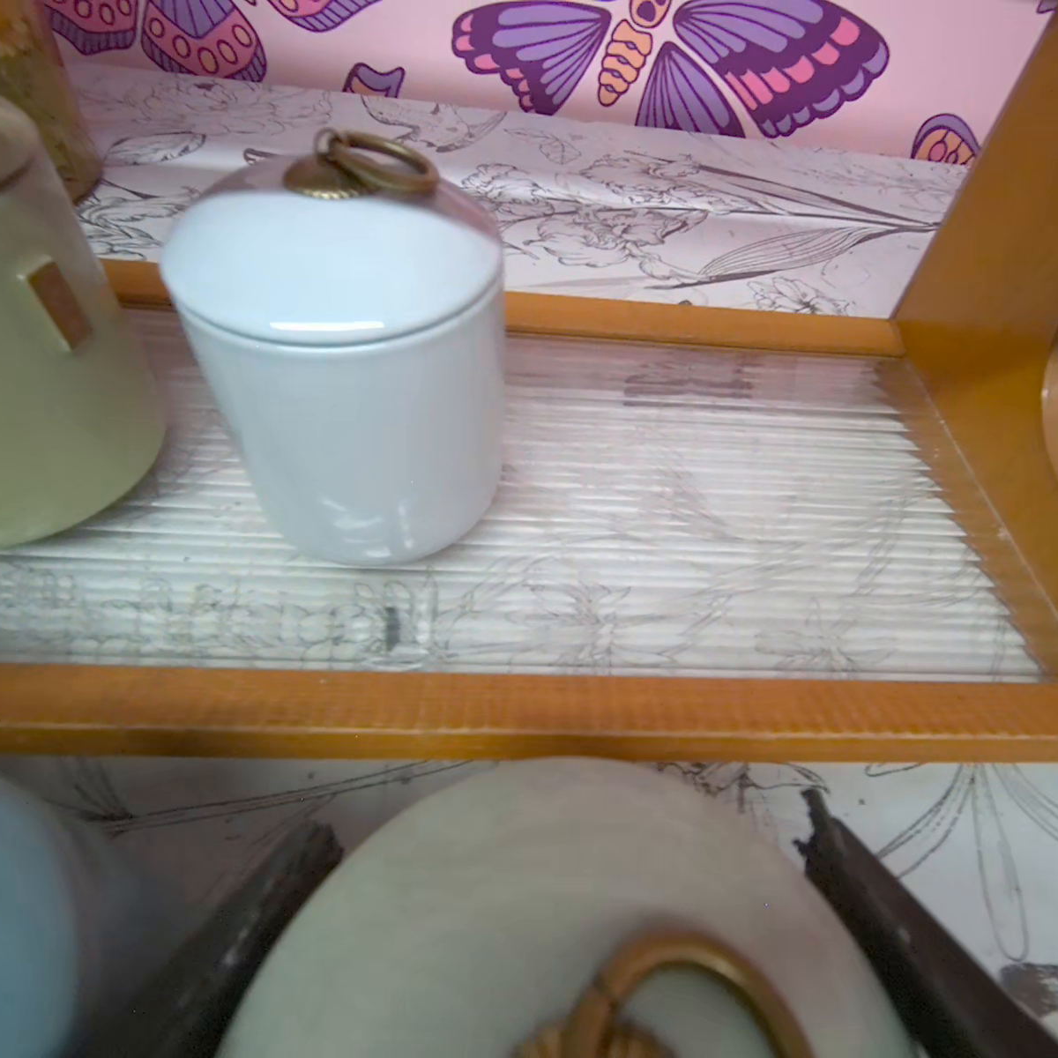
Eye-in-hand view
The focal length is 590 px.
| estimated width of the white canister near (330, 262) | 0.069 metres |
